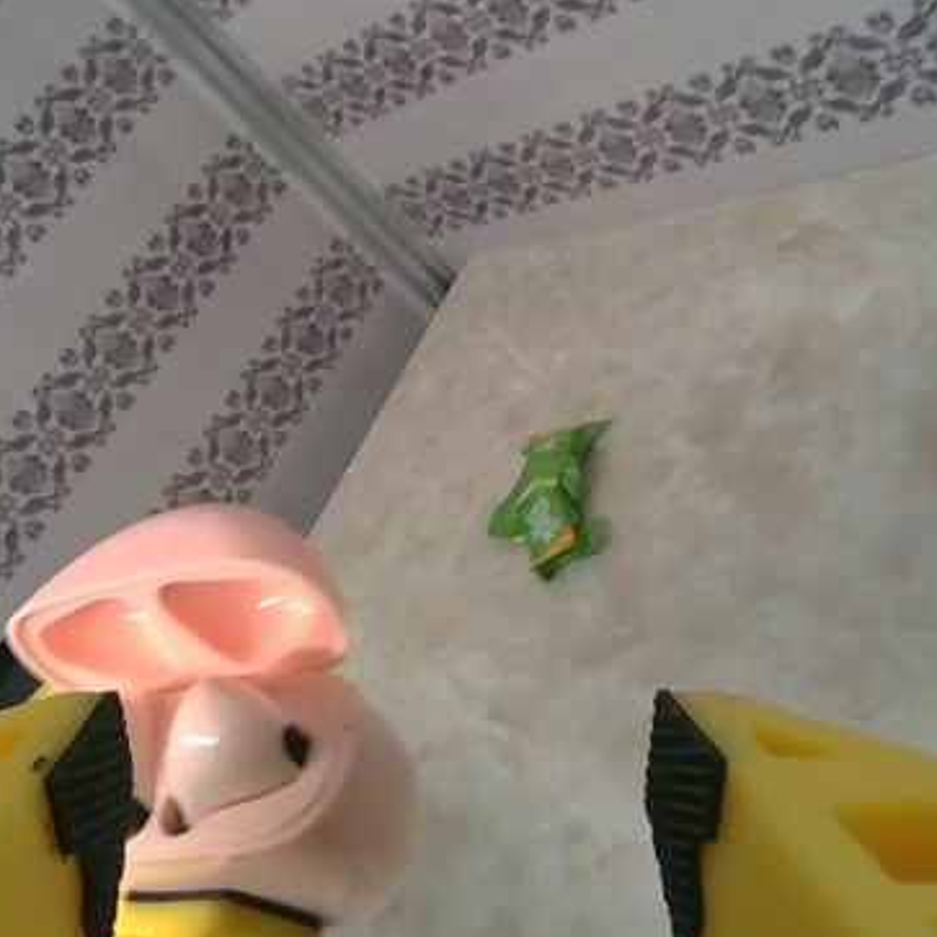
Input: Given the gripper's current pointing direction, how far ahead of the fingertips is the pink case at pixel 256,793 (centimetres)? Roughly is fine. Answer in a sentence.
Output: Looking down the gripper's axis, the fingertips are behind the pink case at pixel 256,793 by 1cm.
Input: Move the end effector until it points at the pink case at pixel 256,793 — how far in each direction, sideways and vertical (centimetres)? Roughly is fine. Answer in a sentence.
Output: To center the pink case at pixel 256,793 on the tool axis, the gripper moves 1cm to the left and 2cm down.
